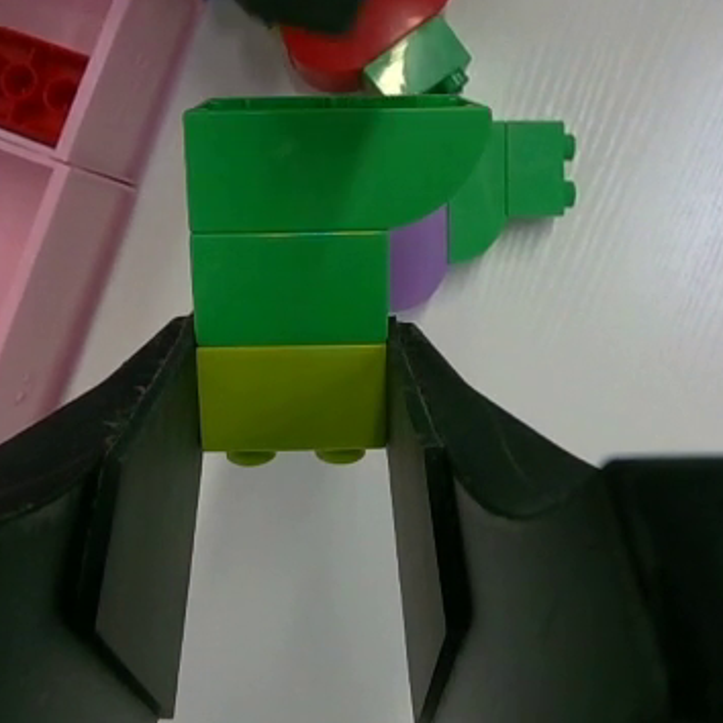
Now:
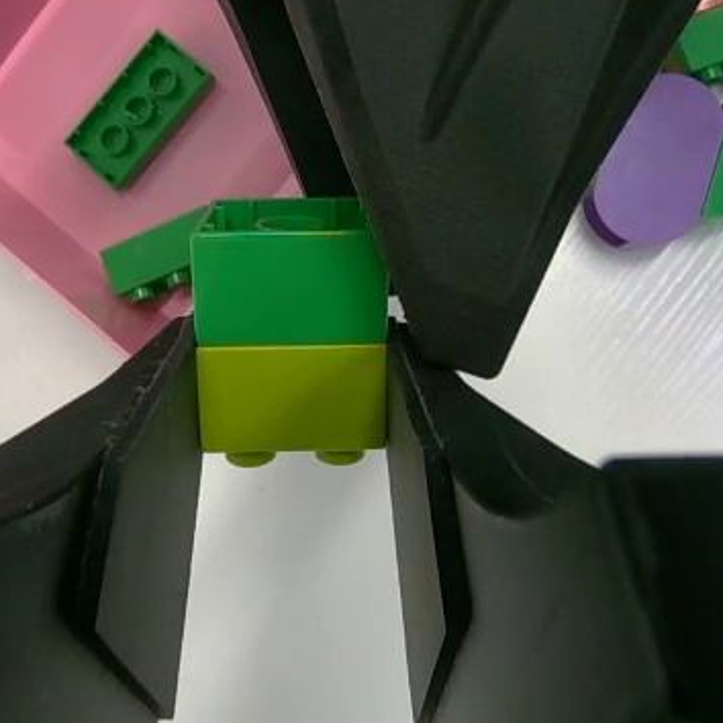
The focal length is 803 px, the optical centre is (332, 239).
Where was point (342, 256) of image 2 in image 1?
moved
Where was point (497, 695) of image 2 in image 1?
on the gripper
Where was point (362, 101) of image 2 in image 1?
moved
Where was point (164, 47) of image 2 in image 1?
out of view
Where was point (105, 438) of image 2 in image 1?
on the gripper
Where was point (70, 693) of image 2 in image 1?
on the gripper
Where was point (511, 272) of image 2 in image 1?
moved
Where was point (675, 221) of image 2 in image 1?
[423, 279]
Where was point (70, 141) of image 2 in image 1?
out of view
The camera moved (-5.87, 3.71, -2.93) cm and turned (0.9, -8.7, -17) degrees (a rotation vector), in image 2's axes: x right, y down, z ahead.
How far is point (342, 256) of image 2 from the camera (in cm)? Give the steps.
In image 1: it moved, so can't triangulate
Depth by eye ≈ 12.7 cm
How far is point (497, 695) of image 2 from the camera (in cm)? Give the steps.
In image 1: it moves with the camera, so can't triangulate
Depth by eye ≈ 6.6 cm
